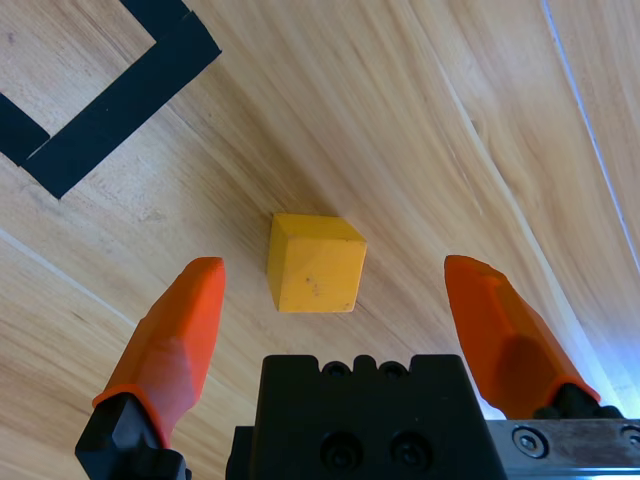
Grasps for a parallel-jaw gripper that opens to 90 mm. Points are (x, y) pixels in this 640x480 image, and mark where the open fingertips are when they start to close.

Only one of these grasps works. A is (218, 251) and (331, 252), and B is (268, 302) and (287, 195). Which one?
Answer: B

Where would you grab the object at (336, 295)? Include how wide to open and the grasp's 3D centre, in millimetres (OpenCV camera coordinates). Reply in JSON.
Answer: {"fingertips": [[285, 321], [324, 176]], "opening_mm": 87, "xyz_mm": [-9, 3, 216]}

